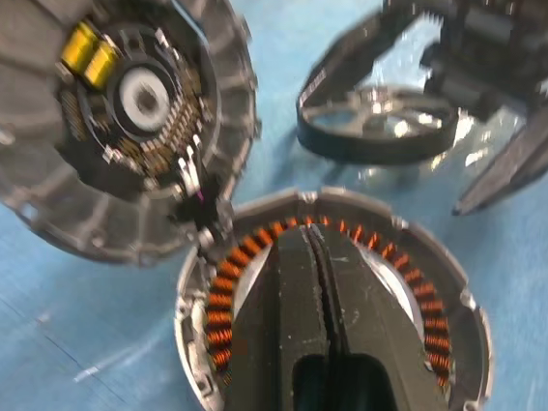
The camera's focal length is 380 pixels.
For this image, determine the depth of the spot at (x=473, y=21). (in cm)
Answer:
Relative to the camera, the spot at (x=473, y=21) sits at a depth of 15cm.
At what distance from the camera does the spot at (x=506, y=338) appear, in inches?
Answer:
From the viewpoint of this photo, the spot at (x=506, y=338) is 6in away.
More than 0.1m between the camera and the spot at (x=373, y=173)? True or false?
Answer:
true
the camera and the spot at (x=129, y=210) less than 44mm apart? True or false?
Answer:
false
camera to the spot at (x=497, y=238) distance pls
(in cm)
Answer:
In camera coordinates, the spot at (x=497, y=238) has a depth of 20cm.
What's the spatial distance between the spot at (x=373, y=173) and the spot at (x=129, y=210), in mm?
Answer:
The spot at (x=129, y=210) lies at a distance from the spot at (x=373, y=173) of about 147mm.
